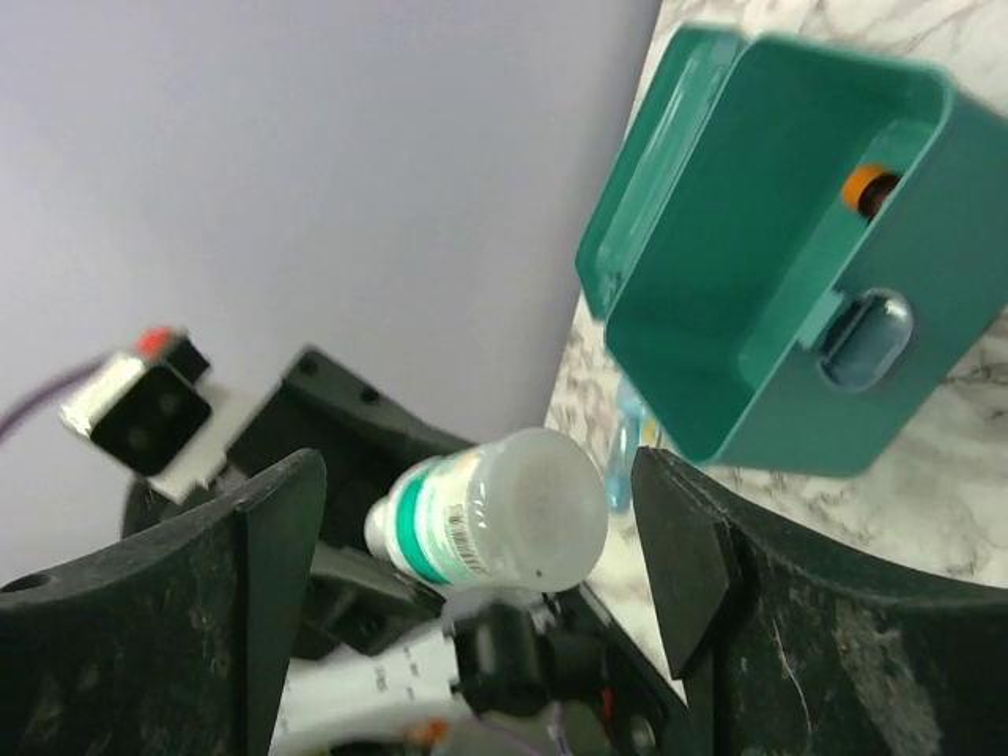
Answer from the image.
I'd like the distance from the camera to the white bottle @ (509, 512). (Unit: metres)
Approx. 0.163m
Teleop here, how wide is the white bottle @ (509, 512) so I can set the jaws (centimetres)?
Approx. 3.9cm
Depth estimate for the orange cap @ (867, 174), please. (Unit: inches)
Approx. 14.6in
